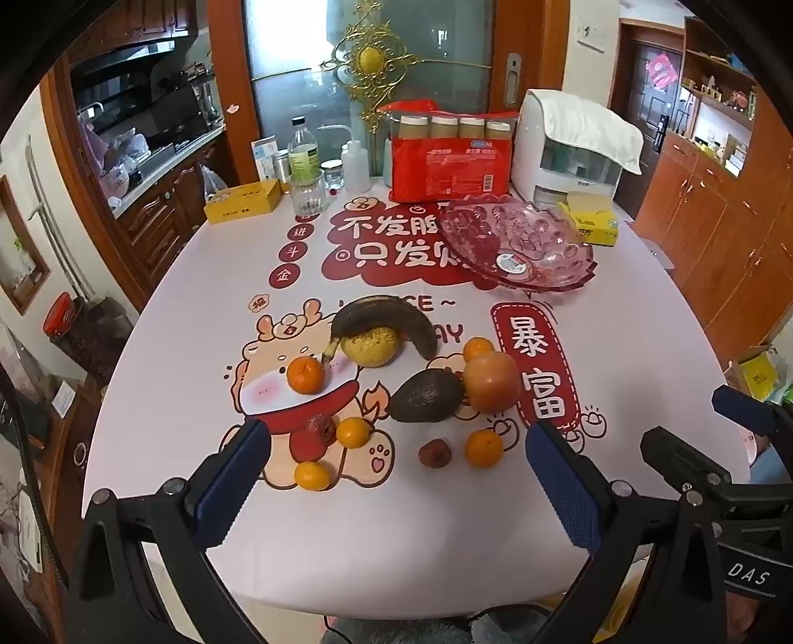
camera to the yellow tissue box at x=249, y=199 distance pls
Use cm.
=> roughly 58.4 centimeters
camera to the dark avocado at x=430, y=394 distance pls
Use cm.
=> roughly 29.5 centimeters
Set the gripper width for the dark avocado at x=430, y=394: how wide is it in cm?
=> roughly 7.4 centimeters
